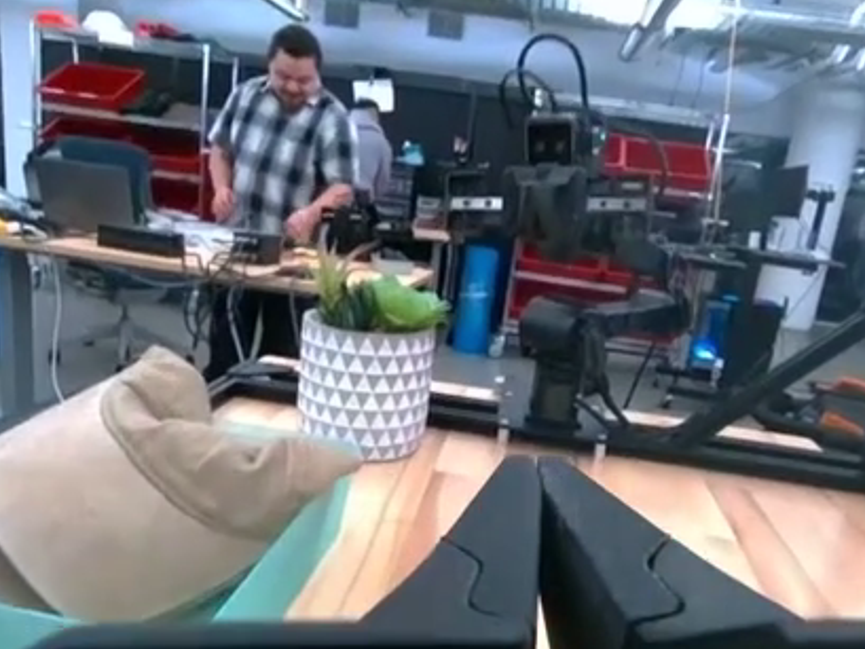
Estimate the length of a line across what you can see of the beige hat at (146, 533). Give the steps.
Actual span ≈ 13.2 cm
Opposite edges: (72, 399), (188, 608)
Span in the image = √((188 − 72)² + (608 − 399)²) = 239 px
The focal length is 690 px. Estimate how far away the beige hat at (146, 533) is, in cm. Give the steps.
Depth = focal length × actual span / span in the image = 690 × 13.2 / 239 = 38.1 cm
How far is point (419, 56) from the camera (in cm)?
442.1
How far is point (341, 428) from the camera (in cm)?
64.0
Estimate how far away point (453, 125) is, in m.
4.196
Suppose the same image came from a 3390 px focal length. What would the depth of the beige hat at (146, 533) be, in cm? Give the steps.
Depth = focal length × actual span / span in the image = 3390 × 13.2 / 239 = 187.2 cm
